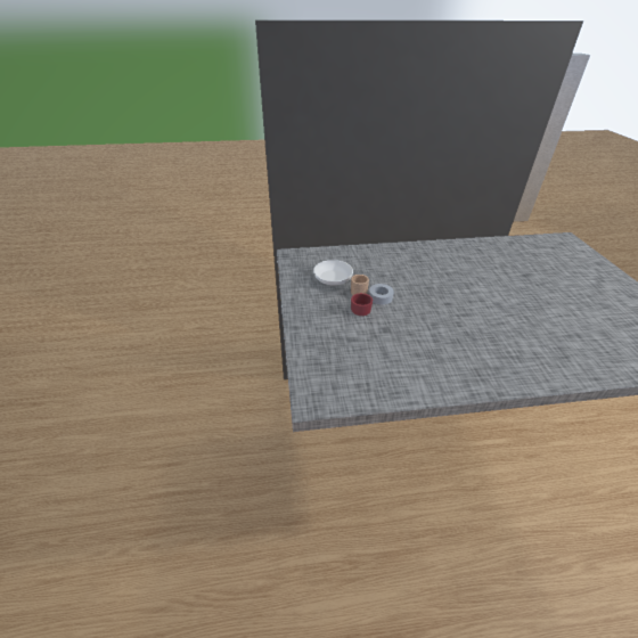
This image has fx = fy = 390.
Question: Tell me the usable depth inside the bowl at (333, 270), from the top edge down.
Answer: 2.0 centimetres

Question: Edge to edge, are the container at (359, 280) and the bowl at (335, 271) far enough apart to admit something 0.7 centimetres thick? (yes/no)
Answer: yes

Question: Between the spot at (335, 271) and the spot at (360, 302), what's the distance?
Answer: 13.4 centimetres

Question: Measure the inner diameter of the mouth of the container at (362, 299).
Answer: 4.0 centimetres

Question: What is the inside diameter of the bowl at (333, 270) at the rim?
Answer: 9.0 centimetres

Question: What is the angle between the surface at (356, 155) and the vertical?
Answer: 0°

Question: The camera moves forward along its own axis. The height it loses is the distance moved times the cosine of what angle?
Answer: 50°

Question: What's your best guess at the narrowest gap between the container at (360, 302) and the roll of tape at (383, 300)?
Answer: 1.7 centimetres

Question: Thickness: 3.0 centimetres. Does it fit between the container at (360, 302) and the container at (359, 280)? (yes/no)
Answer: no

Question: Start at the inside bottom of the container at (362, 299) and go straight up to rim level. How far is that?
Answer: 2.6 centimetres

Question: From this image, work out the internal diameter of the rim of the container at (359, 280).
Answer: 3.3 centimetres

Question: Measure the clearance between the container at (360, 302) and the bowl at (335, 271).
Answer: 6.1 centimetres

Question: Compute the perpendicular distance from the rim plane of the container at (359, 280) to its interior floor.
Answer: 3.2 centimetres

